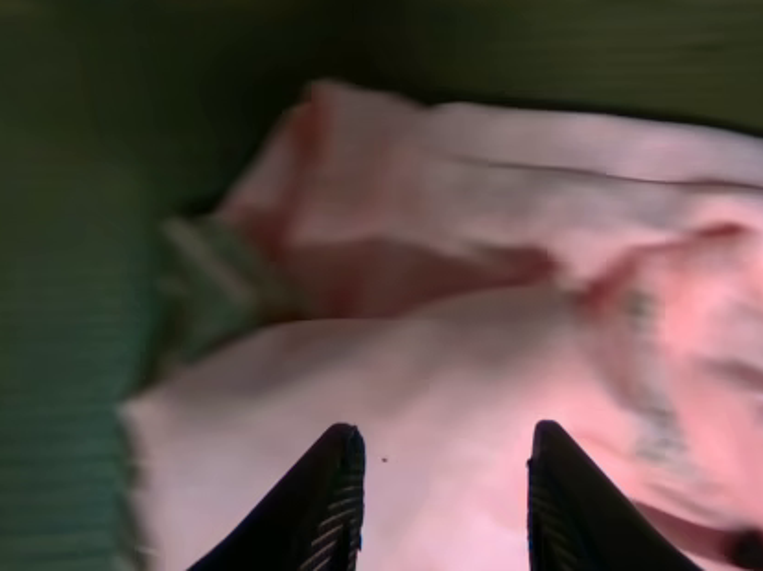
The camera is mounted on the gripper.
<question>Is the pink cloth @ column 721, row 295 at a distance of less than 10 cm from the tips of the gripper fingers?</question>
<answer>no</answer>
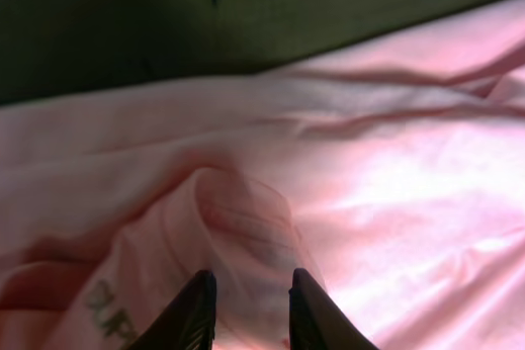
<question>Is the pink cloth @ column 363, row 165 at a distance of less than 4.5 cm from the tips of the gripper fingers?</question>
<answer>no</answer>
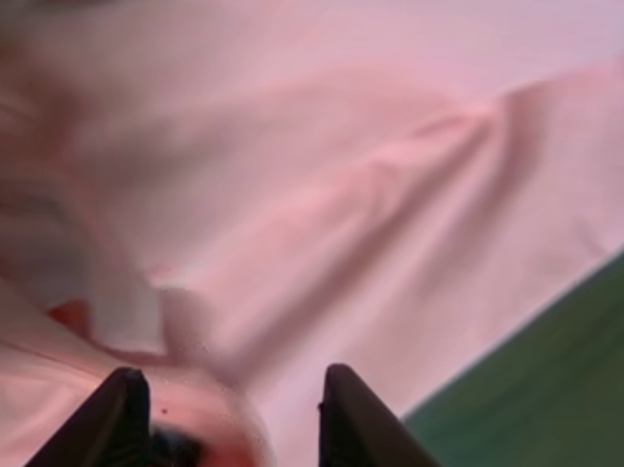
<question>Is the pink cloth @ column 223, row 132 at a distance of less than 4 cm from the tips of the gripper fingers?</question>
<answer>no</answer>
